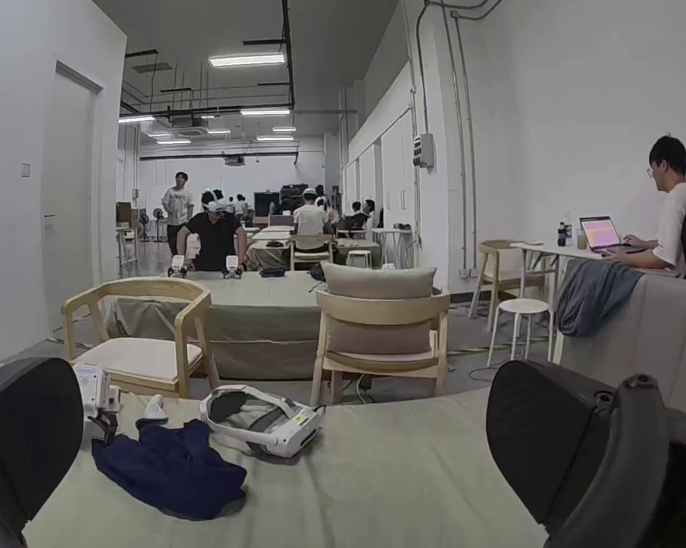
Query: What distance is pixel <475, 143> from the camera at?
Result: I'd estimate 3.512 meters.
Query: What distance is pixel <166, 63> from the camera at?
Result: I'd estimate 7.328 meters.
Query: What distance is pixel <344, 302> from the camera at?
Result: I'd estimate 1.357 meters.
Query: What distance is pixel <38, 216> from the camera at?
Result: I'd estimate 2.010 meters.
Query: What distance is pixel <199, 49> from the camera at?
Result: I'd estimate 7.167 meters.
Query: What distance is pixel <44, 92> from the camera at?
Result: I'd estimate 1.805 meters.
